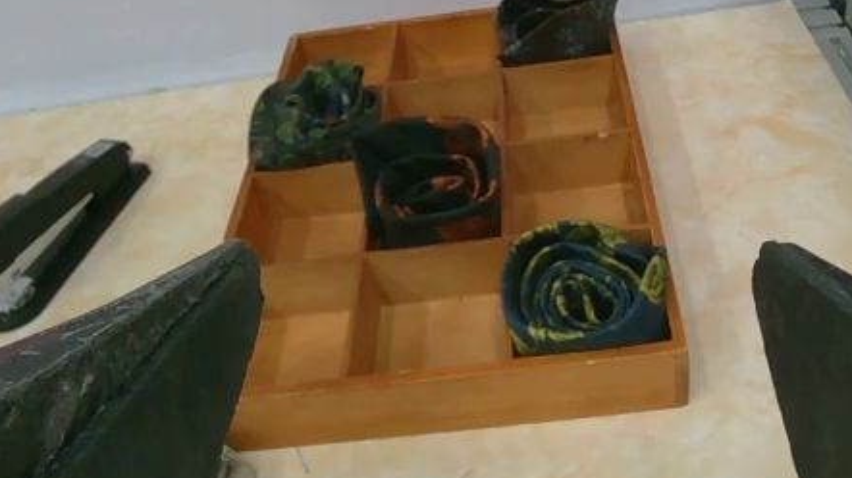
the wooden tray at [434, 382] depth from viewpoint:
0.411 meters
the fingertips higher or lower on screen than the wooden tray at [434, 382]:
higher
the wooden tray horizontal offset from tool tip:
left: 0.045 meters
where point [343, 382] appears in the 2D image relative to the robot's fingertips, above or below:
below
